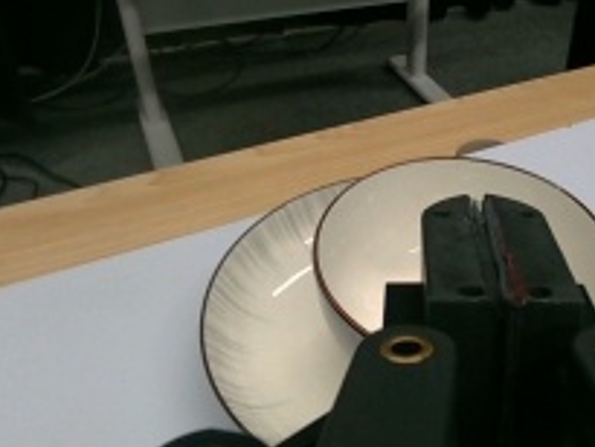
The point at [277, 27] and the bowl seen at [372, 253]: which is further from the camera?
A) the bowl seen at [372, 253]
B) the point at [277, 27]

B

Let me know the depth of the point at [349, 259].
A) 1.45 metres
B) 0.45 metres
C) 0.81 metres
D) 0.25 metres

D

Is the point at [460, 367] farther from the camera than the point at [65, 184], or is it the other way around?
A) the point at [65, 184]
B) the point at [460, 367]

A

